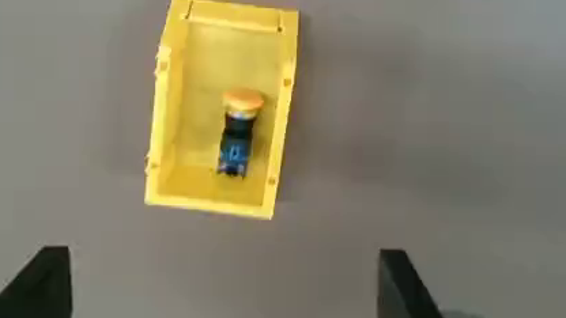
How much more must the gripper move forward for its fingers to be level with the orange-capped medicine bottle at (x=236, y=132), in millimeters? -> ~337mm
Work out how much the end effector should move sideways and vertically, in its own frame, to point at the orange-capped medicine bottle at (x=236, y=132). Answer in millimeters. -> left 15mm; down 35mm
